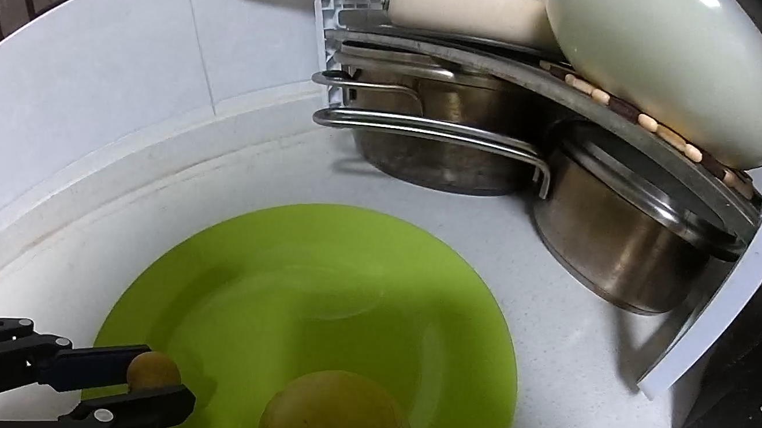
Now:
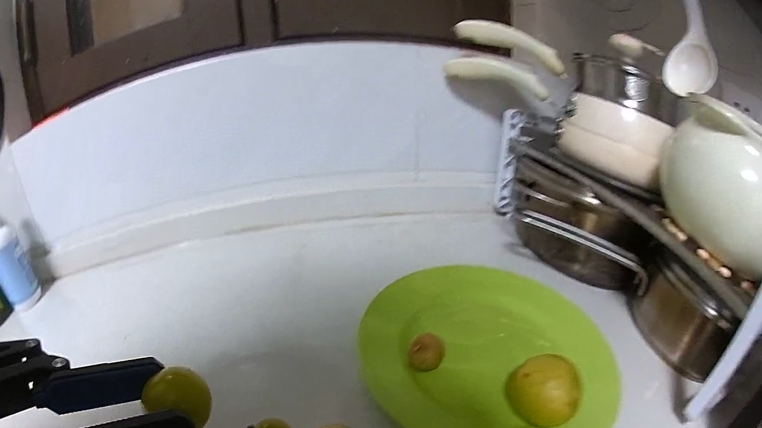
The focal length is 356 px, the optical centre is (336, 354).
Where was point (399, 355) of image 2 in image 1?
hidden
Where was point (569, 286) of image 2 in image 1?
[433, 201]
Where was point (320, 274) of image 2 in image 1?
[86, 281]
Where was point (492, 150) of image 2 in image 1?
[308, 51]
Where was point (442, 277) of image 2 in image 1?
[216, 243]
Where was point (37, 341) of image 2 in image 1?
moved
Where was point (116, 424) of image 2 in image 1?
on the gripper
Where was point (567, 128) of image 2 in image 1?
out of view
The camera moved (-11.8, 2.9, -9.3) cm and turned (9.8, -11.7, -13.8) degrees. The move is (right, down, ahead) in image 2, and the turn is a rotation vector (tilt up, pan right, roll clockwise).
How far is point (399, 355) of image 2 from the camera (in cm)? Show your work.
In image 1: hidden, so can't triangulate
Depth by eye ≈ 26.4 cm
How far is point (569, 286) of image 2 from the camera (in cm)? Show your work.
In image 1: (433, 201)
Lens distortion: too large to triangulate
Depth by eye ≈ 34.0 cm
